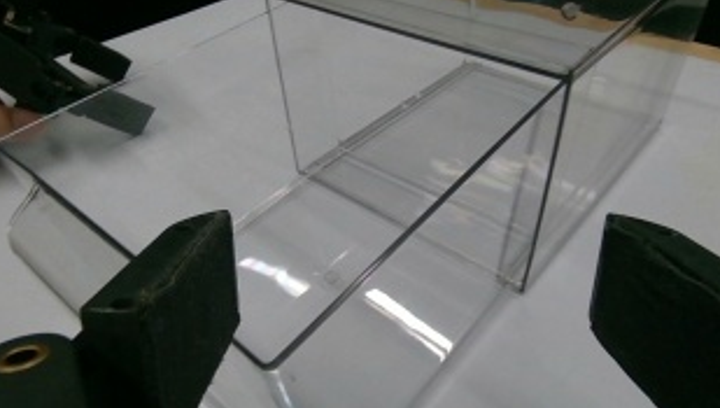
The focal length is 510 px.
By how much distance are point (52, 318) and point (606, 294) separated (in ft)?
0.82

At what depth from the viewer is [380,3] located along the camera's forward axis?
230 mm

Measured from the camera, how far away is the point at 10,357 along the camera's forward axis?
2.43 inches

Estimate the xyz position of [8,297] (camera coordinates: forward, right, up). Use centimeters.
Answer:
(25.7, -17.8, -4.7)

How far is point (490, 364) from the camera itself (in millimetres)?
209

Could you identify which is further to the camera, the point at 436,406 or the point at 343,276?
the point at 343,276

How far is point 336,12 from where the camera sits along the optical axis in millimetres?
222

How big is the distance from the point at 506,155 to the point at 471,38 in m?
0.05

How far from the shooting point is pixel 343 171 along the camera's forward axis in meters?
0.32

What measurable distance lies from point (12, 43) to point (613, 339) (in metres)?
0.35

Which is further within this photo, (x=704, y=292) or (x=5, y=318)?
(x=5, y=318)

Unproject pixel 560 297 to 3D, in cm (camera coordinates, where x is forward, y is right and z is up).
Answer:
(23.3, 9.4, -4.4)

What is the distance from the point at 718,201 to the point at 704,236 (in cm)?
3.4

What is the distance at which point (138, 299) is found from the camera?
0.07 metres

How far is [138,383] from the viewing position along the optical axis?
0.07 m

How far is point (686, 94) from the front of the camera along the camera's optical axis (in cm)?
36.3

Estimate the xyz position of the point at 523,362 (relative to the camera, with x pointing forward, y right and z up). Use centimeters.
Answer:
(20.9, 6.9, -6.7)

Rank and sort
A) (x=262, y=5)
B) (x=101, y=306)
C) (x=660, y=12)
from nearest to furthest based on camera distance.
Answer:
(x=101, y=306)
(x=660, y=12)
(x=262, y=5)

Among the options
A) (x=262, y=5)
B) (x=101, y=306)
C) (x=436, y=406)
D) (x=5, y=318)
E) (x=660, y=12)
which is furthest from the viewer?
(x=262, y=5)

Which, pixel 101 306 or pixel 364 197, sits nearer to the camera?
pixel 101 306

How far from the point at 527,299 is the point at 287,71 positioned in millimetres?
168

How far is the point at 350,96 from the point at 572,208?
0.13m

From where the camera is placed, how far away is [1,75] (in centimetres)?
30.8
